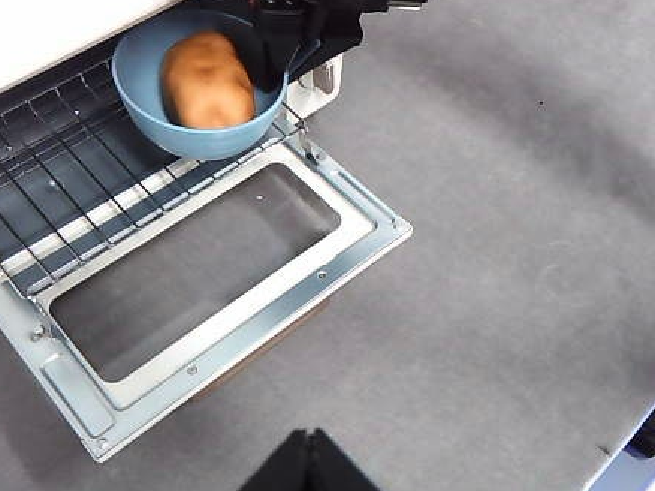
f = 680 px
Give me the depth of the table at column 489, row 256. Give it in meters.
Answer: 0.579 meters
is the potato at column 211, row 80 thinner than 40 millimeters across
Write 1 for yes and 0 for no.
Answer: 0
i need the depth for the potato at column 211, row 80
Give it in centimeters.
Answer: 46.7 centimeters
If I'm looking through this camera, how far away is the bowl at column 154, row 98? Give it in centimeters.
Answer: 49.4 centimeters
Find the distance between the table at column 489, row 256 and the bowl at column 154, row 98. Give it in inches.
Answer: 11.8 inches
